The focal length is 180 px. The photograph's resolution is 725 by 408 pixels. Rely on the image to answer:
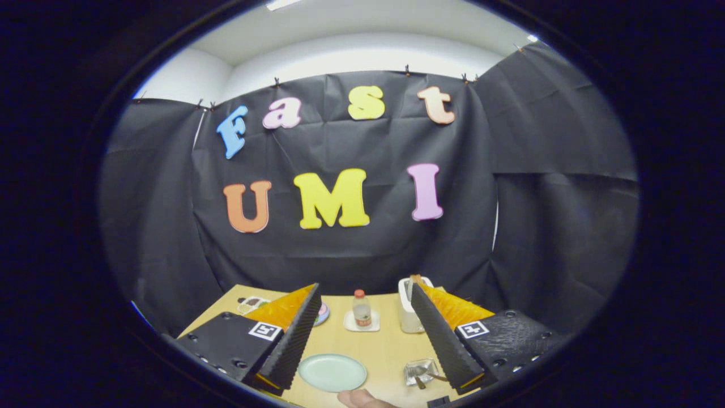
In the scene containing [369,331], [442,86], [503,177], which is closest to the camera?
[369,331]

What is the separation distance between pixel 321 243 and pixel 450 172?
76.1cm

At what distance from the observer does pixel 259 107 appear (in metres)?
0.809

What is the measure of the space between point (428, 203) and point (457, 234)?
0.259 meters

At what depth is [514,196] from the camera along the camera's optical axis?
0.662 metres

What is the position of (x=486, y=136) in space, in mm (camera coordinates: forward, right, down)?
(766, 648, -447)

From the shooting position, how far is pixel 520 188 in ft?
2.012

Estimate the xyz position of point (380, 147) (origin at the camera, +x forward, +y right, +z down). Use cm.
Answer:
(84.6, 6.4, -33.8)

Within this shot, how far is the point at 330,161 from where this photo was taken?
842 mm

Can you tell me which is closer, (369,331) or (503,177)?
(369,331)

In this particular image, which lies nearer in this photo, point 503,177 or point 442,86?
point 503,177

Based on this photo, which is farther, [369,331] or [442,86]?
[442,86]

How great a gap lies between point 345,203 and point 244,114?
0.957 metres

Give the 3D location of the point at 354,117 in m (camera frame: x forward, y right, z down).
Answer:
(0.828, -0.069, -0.532)

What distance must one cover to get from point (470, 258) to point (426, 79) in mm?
1248

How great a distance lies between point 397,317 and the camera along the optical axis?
0.589 meters

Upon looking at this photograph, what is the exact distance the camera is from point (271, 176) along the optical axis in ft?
2.764

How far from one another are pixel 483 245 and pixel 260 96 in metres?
1.721

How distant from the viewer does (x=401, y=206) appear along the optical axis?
863mm

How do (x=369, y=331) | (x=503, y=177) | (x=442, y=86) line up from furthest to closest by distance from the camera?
1. (x=442, y=86)
2. (x=503, y=177)
3. (x=369, y=331)

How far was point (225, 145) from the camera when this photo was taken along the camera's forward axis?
81.6cm

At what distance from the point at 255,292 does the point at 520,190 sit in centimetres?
144.9

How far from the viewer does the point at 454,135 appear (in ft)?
2.646
